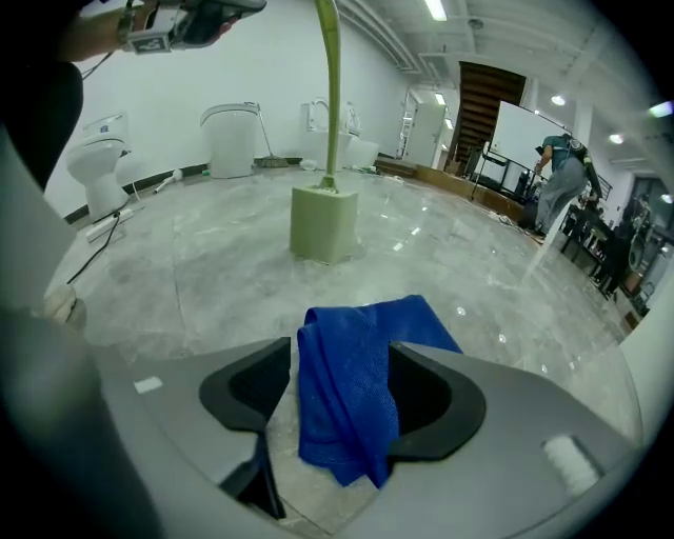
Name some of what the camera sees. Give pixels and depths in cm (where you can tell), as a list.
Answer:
- floor (190, 274): 19.4 cm
- toilet brush (332, 95)

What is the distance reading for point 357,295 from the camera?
20.9 centimetres

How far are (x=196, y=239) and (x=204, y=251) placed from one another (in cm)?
6.5

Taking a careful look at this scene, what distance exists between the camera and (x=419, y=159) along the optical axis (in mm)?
3724

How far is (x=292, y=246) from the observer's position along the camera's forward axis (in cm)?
26.6

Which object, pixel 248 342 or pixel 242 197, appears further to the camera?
pixel 242 197

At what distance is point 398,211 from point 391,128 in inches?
151.12

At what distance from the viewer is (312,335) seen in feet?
0.462

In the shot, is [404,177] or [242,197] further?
[404,177]

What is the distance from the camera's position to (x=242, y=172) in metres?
0.883

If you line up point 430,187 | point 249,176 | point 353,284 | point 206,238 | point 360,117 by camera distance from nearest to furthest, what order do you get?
point 353,284 → point 206,238 → point 249,176 → point 430,187 → point 360,117

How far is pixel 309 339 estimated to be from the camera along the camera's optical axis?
0.454ft

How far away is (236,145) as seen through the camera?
739mm

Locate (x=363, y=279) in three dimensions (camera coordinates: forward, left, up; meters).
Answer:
(0.236, -0.039, -0.023)

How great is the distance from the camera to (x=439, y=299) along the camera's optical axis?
217 mm

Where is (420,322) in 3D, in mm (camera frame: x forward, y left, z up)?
(168, -97, -69)

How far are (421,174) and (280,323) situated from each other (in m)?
3.281

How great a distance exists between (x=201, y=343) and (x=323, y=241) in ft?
0.659
